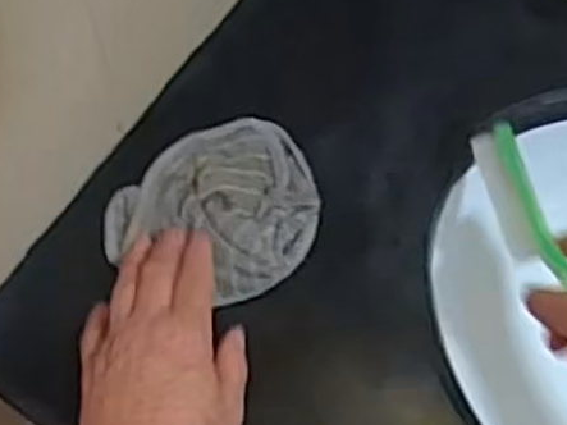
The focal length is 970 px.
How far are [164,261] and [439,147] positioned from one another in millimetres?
185

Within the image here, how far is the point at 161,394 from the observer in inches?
18.53

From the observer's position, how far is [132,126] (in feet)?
1.963

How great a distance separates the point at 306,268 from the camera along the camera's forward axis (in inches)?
22.52

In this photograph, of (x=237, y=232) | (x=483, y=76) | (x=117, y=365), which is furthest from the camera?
(x=483, y=76)

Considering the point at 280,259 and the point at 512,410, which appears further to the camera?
the point at 512,410

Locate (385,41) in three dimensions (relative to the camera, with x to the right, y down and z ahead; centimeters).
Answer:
(6.5, -11.0, 63.1)

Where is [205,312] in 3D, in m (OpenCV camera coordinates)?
(-0.041, 0.052, 0.506)

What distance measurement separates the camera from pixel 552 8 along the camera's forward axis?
2.113 ft

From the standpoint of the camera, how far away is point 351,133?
60.6 centimetres

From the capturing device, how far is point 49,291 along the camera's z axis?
58.4cm

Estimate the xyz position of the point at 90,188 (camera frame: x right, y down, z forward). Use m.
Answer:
(-0.118, -0.015, 0.589)

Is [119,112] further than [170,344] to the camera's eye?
Yes

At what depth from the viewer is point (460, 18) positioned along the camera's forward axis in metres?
0.631

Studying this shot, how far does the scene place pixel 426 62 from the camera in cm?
62.2

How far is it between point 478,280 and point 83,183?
28.3cm

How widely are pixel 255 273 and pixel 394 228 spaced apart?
0.296 ft

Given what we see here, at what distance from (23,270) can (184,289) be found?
0.119 m

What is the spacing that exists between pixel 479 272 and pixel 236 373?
0.244m

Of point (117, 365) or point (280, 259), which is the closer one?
point (117, 365)

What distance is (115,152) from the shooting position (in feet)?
1.947

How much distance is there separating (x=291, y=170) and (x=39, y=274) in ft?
0.542

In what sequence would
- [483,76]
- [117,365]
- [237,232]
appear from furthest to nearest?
[483,76] → [237,232] → [117,365]
